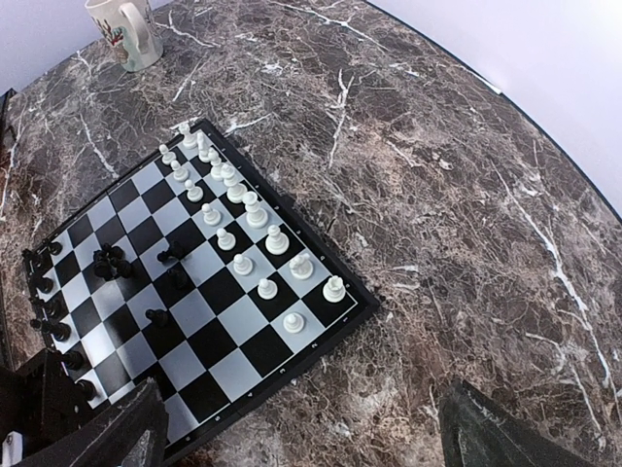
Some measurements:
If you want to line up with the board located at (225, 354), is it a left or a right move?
left

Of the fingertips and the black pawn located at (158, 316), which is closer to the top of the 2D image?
the black pawn located at (158, 316)

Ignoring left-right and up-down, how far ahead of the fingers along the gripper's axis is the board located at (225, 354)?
about 121 mm

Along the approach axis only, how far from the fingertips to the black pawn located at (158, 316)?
about 139 mm

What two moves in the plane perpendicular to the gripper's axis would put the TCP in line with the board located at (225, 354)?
61 mm to the left / 106 mm down

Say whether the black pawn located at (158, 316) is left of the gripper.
yes

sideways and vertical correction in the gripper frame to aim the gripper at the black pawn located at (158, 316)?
121 mm to the left / 85 mm down

